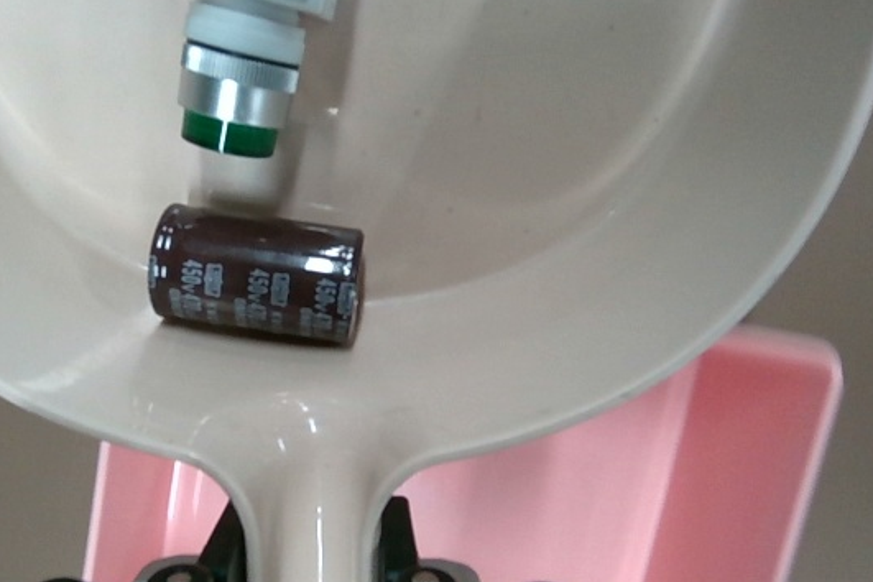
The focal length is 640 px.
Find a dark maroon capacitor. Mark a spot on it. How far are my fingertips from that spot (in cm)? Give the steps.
Where the fingertips would meet: at (316, 555), depth: about 16.4 cm
Dark maroon capacitor: at (222, 270), depth: about 15.5 cm
Forward = object depth - fingertip depth = 15.5 - 16.4 = -0.9 cm
Right of the fingertips: about -2.2 cm
Down from the fingertips: about -7.3 cm
Total distance = sqrt(forward^2 + right^2 + down^2) = sqrt((-0.9)^2 + (-2.2)^2 + (-7.3)^2) = 7.7 cm
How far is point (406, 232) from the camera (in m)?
0.168
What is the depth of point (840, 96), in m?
0.123
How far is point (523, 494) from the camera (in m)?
0.391
